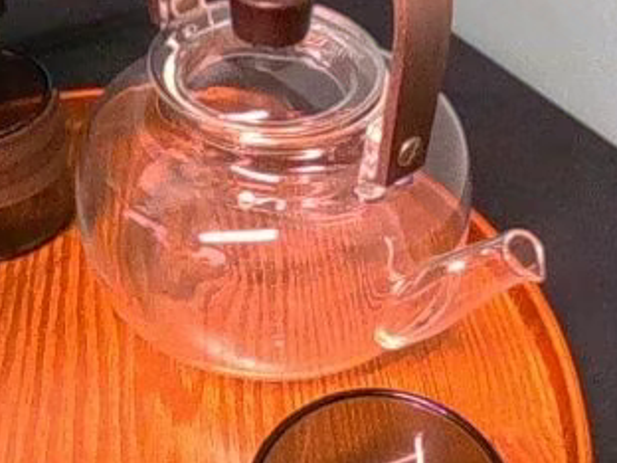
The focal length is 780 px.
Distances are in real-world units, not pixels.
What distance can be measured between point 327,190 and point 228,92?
46mm

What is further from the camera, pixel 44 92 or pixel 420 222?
pixel 44 92

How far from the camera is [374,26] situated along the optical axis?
48.9cm

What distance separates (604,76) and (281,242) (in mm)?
247

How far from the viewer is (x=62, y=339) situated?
0.962 ft

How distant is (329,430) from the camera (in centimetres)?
19.5

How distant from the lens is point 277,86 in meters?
0.25

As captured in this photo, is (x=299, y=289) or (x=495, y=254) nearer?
(x=495, y=254)

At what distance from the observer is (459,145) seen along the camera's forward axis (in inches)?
10.91

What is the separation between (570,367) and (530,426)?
0.03 meters

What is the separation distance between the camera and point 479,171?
15.14 inches

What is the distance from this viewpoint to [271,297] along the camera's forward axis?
247mm

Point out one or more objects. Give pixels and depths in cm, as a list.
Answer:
- teapot (271, 214): 24.0 cm
- tray (93, 378): 28.0 cm

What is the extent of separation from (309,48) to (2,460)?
0.17m

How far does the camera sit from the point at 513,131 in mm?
410

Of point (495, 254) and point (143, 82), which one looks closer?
point (495, 254)

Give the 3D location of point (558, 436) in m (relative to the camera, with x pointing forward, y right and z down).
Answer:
(0.265, 0.088, 0.072)

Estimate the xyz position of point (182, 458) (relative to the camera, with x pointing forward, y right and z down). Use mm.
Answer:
(257, -41, 75)
